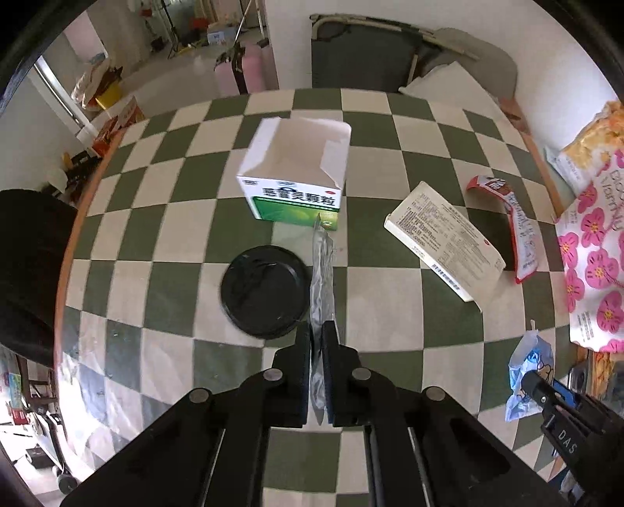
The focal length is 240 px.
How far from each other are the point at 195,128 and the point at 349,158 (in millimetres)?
254

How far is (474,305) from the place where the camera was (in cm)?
21.0

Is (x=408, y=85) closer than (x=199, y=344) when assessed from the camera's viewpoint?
No

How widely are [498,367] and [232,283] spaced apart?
0.30 m

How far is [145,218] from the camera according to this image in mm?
258

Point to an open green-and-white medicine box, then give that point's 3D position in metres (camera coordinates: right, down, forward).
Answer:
(295, 172), at (-0.015, -0.072, 0.176)

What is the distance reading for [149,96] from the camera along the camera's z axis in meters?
1.59

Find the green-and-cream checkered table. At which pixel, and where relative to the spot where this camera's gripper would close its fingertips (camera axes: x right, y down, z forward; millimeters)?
(164, 250), offset (-176, -52, 112)

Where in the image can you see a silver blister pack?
(322, 281)

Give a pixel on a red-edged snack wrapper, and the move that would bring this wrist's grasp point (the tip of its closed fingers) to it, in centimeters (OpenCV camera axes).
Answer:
(515, 226), offset (23.9, -8.0, 7.5)

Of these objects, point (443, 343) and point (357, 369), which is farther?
point (443, 343)

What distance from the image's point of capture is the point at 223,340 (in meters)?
0.21

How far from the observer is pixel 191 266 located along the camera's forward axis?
23.4 cm

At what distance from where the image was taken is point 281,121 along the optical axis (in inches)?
7.48

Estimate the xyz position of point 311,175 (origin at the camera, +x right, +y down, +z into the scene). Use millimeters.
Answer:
(-2, -69, 174)

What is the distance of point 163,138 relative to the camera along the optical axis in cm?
30.6

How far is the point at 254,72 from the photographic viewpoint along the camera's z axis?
0.85 metres

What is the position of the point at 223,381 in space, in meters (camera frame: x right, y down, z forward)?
(-0.086, 0.112, 0.198)

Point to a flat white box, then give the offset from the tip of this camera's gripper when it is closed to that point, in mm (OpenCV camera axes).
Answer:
[445, 242], offset (139, -59, 95)

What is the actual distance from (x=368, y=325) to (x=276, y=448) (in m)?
0.15

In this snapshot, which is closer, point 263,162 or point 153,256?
point 263,162

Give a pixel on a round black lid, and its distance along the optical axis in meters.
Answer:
(264,291), 0.213 meters

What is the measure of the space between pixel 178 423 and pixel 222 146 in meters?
0.33
